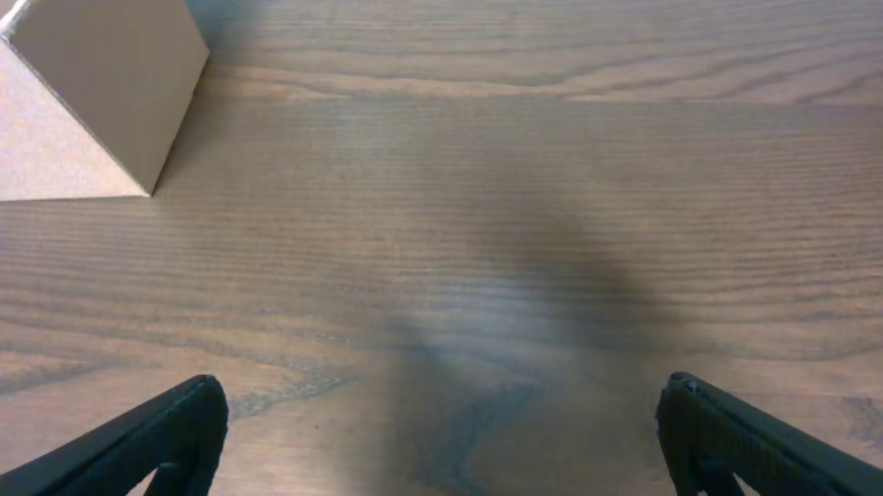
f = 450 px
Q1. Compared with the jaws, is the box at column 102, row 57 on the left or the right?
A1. left

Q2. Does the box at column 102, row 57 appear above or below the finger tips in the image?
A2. above

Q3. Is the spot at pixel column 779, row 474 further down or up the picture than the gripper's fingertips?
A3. down

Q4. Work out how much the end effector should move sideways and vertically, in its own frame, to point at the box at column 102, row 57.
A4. left: 16.2 centimeters, up: 6.5 centimeters

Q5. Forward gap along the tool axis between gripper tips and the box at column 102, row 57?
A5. 15.8 centimeters

